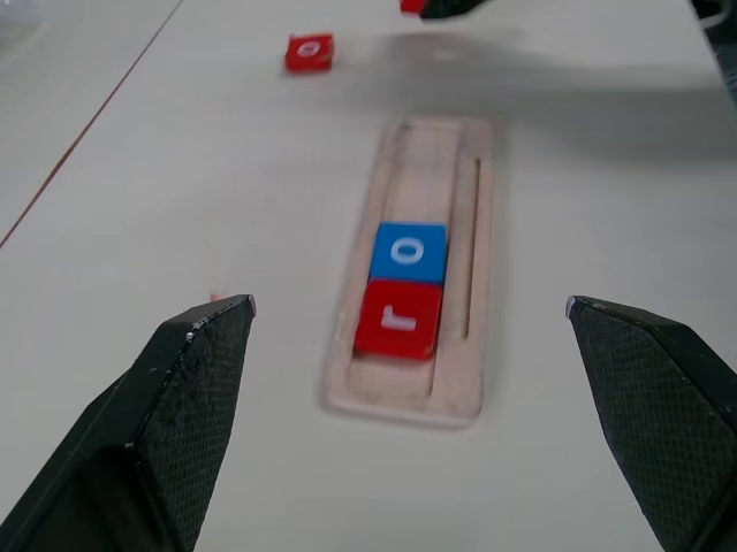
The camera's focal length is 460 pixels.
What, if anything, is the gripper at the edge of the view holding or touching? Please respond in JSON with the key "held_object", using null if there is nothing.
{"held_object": null}
How far into the scene is point (378, 435), counting from the camera? Report lengths in centimeters.
15.8 cm
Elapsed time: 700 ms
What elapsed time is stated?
The stated elapsed time is 700 ms.
which is deeper point (373, 420) or point (372, 183)
point (372, 183)
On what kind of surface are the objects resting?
A white tabletop
Along the viewing direction, how far away is the wooden tray at (428, 173)? Report lengths in centimeters.
22.7 cm
Which is farther out, point (602, 374) or point (450, 125)?
point (450, 125)
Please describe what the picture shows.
Two black gripper fingers frame a light wooden tray holding a blue letter tile and a red letter tile, with another red tile lying farther away on a white surface.
